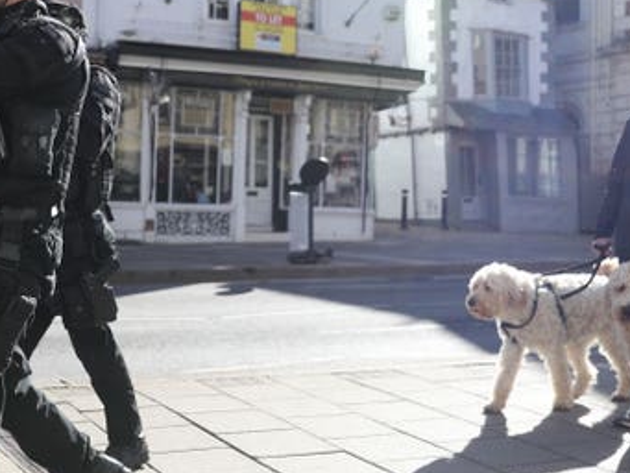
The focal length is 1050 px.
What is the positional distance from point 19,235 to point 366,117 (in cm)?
2228

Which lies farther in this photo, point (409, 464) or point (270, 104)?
point (270, 104)

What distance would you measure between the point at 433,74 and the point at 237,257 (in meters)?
13.9

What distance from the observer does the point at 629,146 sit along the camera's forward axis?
20.5 ft

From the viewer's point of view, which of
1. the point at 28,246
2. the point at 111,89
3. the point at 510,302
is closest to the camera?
the point at 28,246

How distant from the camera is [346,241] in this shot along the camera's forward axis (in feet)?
80.6

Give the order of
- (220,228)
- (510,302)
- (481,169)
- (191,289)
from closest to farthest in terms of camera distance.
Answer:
(510,302) → (191,289) → (220,228) → (481,169)

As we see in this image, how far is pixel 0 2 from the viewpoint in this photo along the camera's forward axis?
3.40 meters

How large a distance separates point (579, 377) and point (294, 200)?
11.5 m

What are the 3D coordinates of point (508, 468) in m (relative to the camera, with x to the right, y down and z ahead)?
(0.92, 1.10, 5.03)

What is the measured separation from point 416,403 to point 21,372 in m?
3.35

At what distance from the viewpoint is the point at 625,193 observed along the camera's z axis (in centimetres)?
629

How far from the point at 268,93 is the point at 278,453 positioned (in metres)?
19.3

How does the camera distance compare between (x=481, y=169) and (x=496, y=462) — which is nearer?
(x=496, y=462)

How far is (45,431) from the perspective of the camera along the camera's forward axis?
11.9 feet

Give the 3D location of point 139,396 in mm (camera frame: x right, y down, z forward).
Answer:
(-1065, 969, 6323)

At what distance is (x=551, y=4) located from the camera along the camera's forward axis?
32593 mm

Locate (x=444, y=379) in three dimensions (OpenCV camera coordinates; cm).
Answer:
(89, 99, 729)

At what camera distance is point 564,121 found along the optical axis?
32.2 m

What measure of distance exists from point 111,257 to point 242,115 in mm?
19281

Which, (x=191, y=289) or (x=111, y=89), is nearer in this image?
(x=111, y=89)

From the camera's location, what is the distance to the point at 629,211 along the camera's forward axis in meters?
6.21

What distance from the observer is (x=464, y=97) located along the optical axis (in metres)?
30.6
